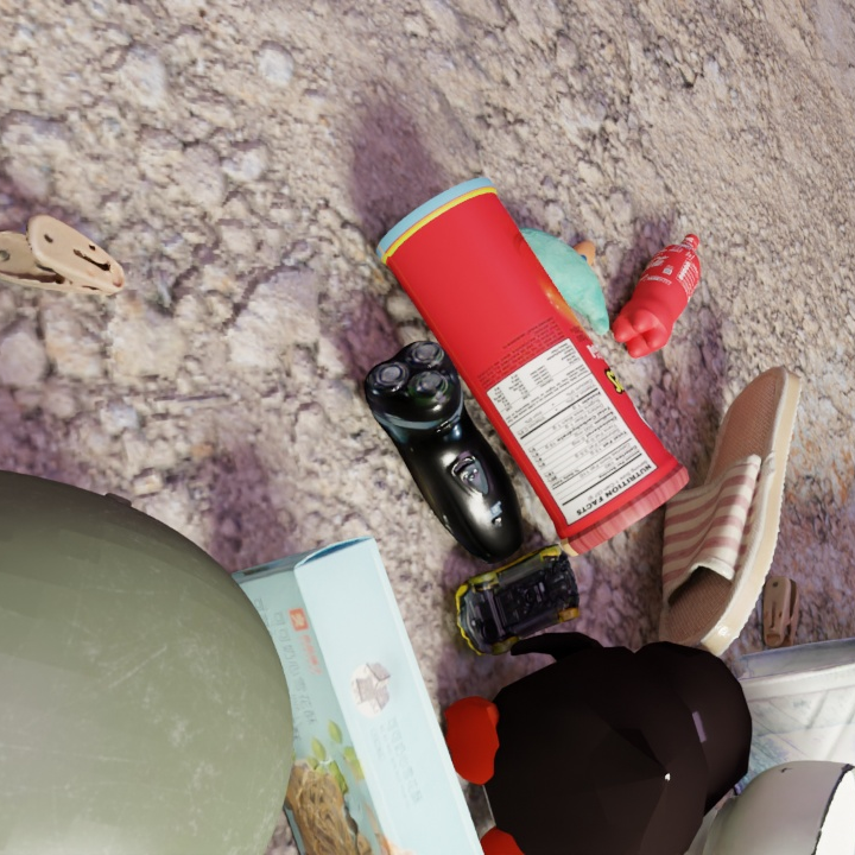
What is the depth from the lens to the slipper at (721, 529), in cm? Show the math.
Opposite edges: (765, 370), (721, 655)
True span across the view ≈ 20.8 cm
Span in the image = sqrt((765 - 721)^2 + (655 - 370)^2) = 288 px
Focal length ≈ 1090 px
Depth = focal length * true span / span in the image = 1090 * 20.8 / 288 = 78.7 cm
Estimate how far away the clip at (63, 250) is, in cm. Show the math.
Opposite edges: (16, 234), (119, 292)
True span across the view ≈ 5.4 cm
Span in the image = sqrt((119 - 16)^2 + (292 - 234)^2) = 118 px
Depth = focal length * true span / span in the image = 1090 * 5.4 / 118 = 49.9 cm
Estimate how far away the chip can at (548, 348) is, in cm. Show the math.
Opposite edges: (420, 205), (634, 521)
True span across the view ≈ 22.7 cm
Span in the image = sqrt((634 - 420)^2 + (521 - 205)^2) = 382 px
Depth = focal length * true span / span in the image = 1090 * 22.7 / 382 = 64.8 cm
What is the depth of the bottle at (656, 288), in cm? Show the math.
Opposite edges: (697, 237), (627, 353)
True span across the view ≈ 10.5 cm
Span in the image = sqrt((697 - 627)^2 + (353 - 237)^2) = 135 px
Depth = focal length * true span / span in the image = 1090 * 10.5 / 135 = 84.8 cm
